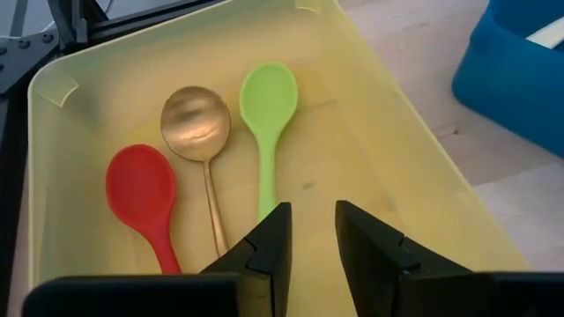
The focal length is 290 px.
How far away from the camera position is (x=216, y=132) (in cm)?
19.7

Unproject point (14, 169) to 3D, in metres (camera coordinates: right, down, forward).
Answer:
(-0.197, 0.006, 0.206)

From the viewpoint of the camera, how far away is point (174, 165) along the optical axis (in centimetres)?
20.0

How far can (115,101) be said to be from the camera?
0.689ft

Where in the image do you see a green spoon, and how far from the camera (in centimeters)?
[266, 109], 19.1 centimeters

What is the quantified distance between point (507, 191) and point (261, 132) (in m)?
0.156

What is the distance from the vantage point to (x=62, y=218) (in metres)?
0.148

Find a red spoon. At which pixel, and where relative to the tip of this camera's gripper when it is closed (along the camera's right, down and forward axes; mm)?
(143, 195), offset (-97, 2, 66)

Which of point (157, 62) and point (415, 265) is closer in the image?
point (415, 265)

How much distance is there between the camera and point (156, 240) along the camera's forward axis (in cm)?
16.6

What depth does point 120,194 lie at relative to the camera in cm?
17.4

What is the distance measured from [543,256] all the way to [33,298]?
21.7cm

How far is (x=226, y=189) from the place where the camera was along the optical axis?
0.190 m

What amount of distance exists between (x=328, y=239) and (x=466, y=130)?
0.393 feet

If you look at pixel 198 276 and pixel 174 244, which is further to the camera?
pixel 174 244

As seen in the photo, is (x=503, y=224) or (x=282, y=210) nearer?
(x=282, y=210)

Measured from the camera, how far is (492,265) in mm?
157

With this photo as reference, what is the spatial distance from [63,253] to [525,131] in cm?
27.7

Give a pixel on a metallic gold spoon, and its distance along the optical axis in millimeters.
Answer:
(198, 132), 195 millimeters

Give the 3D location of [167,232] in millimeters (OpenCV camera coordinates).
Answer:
(-69, 42, 169)
